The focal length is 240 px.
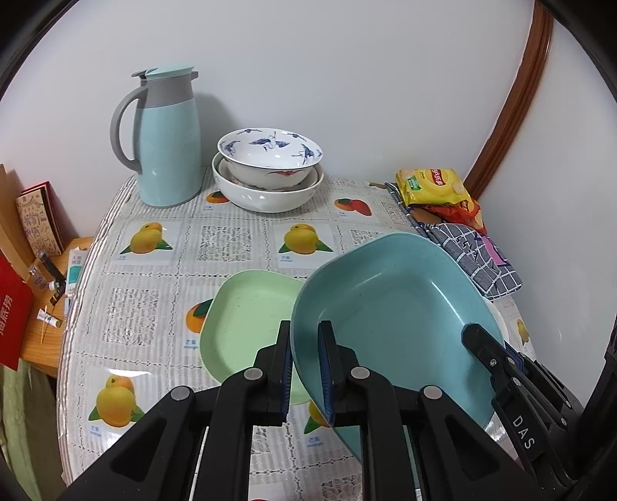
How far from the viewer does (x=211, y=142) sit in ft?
1.36

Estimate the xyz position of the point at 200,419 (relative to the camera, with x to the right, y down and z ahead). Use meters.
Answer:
(-0.034, 0.050, 0.061)

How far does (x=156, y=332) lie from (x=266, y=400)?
23.1cm

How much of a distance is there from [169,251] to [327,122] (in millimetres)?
403

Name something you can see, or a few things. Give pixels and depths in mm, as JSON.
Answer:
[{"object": "teal jug", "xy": [165, 135], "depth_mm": 265}, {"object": "blue-patterned bowl", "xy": [270, 154], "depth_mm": 434}, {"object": "large teal plate", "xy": [389, 312], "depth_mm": 145}, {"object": "light green plate", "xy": [246, 320], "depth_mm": 263}, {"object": "fruit-print cloth", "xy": [135, 308], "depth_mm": 239}, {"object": "white bowl", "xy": [265, 192], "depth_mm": 322}]

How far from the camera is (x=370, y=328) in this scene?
137 mm

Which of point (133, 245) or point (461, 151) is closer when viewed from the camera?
point (133, 245)

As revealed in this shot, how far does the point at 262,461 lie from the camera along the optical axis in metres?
0.18

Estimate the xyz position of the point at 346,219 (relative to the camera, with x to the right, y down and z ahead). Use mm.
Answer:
(79, -90, 431)

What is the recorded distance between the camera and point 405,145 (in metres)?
0.51

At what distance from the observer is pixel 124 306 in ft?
0.77

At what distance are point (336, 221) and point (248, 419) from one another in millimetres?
388

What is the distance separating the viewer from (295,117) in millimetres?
420

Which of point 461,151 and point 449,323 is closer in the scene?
point 449,323

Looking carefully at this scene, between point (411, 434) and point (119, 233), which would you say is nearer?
point (411, 434)

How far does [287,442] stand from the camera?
0.639 ft

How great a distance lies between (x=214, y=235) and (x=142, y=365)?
213mm

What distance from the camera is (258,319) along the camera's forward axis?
26.8 centimetres
